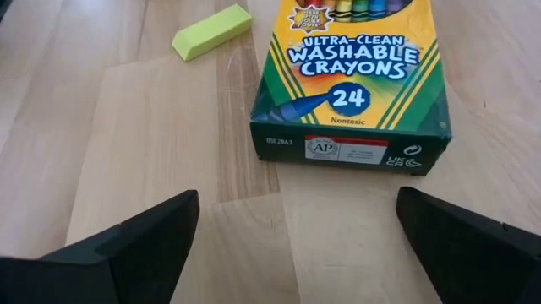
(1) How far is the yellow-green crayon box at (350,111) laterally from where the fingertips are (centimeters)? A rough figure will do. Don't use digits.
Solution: Right by two centimetres
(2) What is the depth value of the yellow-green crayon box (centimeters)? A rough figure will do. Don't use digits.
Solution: Ten centimetres
